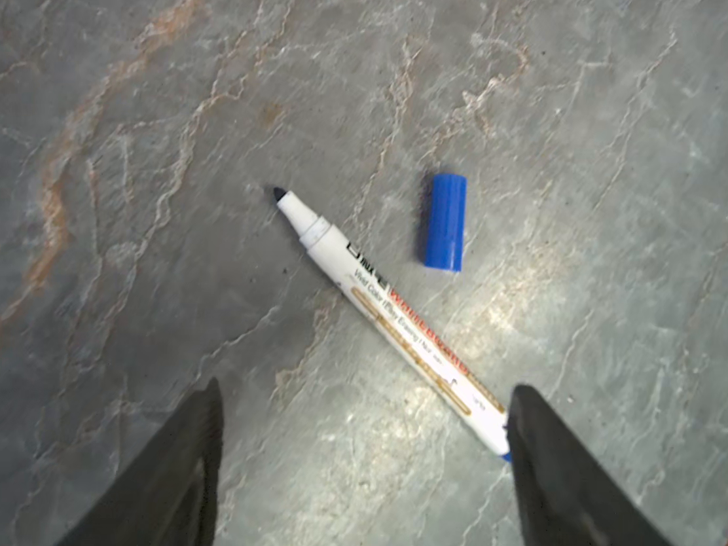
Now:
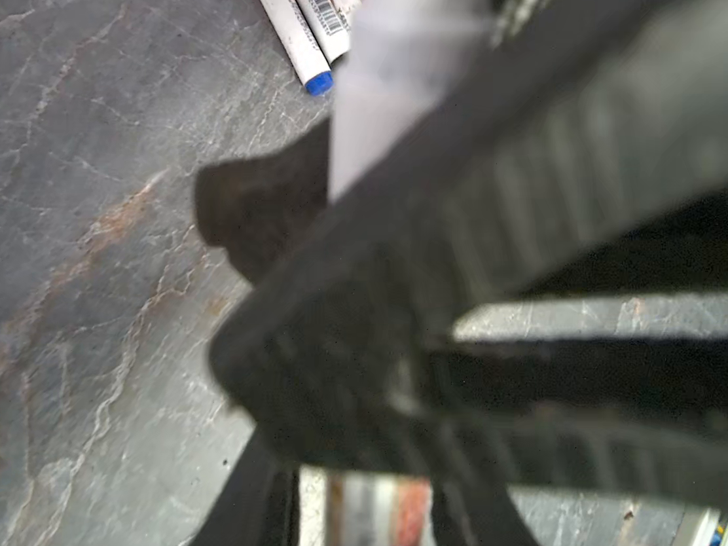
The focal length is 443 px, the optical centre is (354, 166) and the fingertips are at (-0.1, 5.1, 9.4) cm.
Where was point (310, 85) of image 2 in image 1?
out of view
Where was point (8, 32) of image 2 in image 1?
out of view
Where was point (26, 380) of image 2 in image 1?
[91, 166]
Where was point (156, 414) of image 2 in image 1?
[214, 211]
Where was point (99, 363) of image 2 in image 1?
[158, 157]
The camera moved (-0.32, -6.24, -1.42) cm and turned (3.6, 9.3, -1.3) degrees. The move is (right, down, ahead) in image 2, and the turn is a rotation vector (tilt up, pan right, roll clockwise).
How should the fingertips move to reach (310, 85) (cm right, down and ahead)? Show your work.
In image 1: out of view, so can't triangulate
Depth by eye ≈ 20.2 cm
Right of the camera ≈ -2.0 cm
Down from the camera ≈ -3.5 cm
Offset = (right, down, depth) − fingertips = (-2.0, -3.5, 20.2) − (-0.1, 5.1, 9.4) = (-1.9, -8.6, 10.8) cm
Between the fingers? no
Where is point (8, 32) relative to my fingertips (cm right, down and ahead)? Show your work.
In image 1: out of view, so can't triangulate
Depth by eye ≈ 17.2 cm
Right of the camera ≈ -13.5 cm
Down from the camera ≈ -4.9 cm
Offset = (right, down, depth) − fingertips = (-13.5, -4.9, 17.2) − (-0.1, 5.1, 9.4) = (-13.4, -10.0, 7.8) cm
Between the fingers? no
